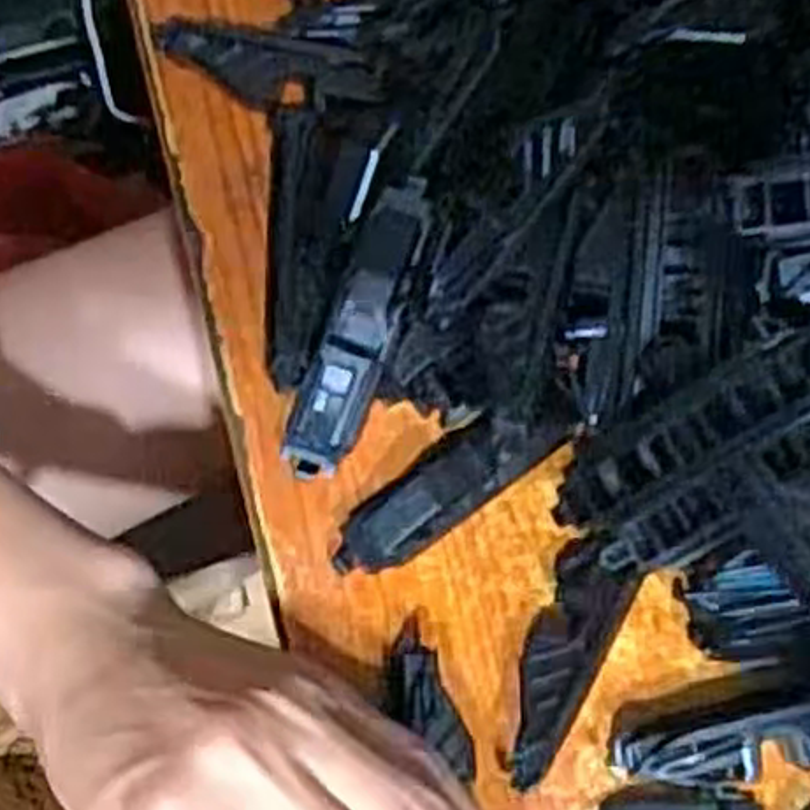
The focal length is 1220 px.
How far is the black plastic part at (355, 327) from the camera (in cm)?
31.7
